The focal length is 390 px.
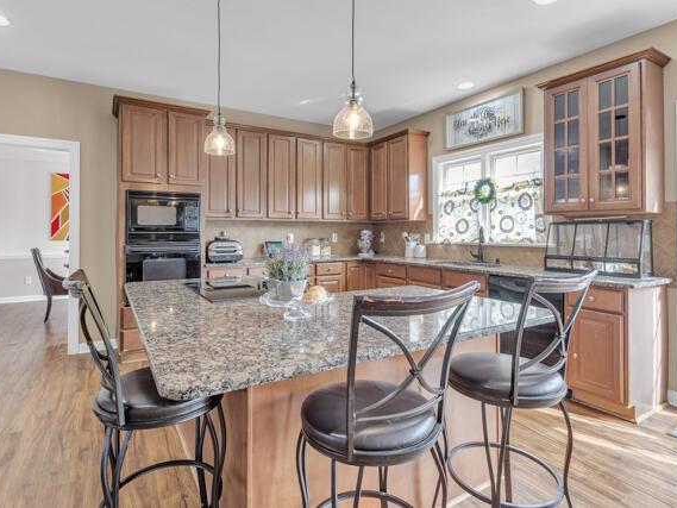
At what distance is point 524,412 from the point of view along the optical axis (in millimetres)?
2744

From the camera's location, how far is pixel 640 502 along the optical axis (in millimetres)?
1824

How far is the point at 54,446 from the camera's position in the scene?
7.21 feet

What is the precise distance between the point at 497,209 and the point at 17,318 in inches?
259

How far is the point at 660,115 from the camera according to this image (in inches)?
114

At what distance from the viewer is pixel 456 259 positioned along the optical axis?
457 cm

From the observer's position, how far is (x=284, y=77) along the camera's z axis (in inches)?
152

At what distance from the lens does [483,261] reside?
13.8 ft

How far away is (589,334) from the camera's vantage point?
110 inches

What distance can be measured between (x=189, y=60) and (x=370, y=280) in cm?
315

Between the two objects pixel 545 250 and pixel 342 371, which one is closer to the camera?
pixel 342 371

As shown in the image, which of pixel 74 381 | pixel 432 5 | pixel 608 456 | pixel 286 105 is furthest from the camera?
pixel 286 105

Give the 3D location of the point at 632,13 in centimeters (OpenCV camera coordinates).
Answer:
(205, -168, 278)

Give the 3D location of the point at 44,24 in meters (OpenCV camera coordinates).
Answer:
(-2.19, -1.71, 2.85)

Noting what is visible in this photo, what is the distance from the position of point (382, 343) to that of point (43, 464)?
2.04 m

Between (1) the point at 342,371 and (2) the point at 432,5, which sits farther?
(2) the point at 432,5

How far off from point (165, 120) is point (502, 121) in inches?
133

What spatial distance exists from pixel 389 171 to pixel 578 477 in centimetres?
384

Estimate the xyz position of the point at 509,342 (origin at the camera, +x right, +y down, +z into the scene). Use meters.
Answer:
(1.53, 0.79, 3.55)

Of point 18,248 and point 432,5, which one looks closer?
point 432,5

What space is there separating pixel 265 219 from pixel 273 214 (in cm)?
10

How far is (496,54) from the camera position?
11.1 ft

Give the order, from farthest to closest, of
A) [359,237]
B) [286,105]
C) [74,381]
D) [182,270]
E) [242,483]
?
1. [359,237]
2. [286,105]
3. [182,270]
4. [74,381]
5. [242,483]
